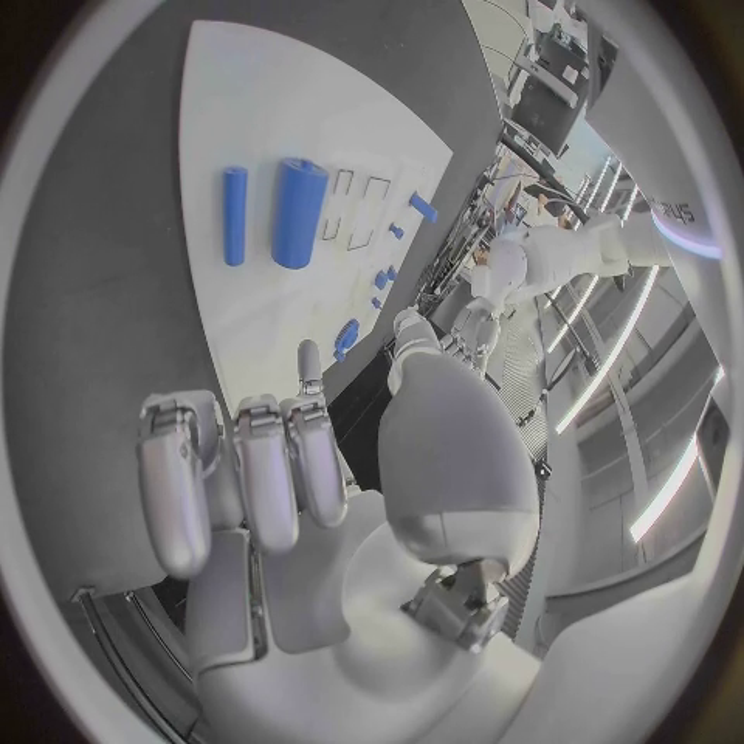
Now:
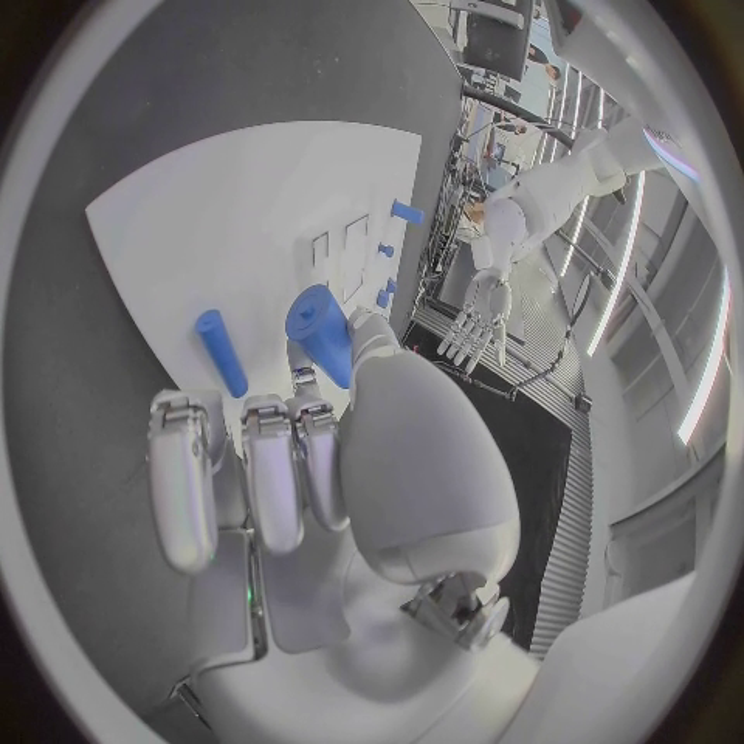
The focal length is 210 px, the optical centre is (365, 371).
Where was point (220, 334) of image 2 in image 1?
[243, 184]
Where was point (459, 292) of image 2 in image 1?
[450, 319]
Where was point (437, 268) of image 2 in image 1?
[436, 291]
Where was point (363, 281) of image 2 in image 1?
[369, 243]
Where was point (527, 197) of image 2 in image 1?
[533, 249]
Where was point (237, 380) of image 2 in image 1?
[237, 244]
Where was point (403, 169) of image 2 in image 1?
[430, 170]
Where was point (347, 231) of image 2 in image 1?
[369, 183]
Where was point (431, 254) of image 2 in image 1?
[433, 275]
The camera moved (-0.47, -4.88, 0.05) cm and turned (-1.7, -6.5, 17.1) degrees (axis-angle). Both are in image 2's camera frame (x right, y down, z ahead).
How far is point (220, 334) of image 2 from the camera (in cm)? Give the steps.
Same point in image 1: (243, 184)
Lens distortion: too large to triangulate
Depth by eye ≈ 9.3 cm
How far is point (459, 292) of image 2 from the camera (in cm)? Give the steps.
Same point in image 1: (450, 319)
Lens distortion: too large to triangulate
Depth by eye ≈ 82.3 cm
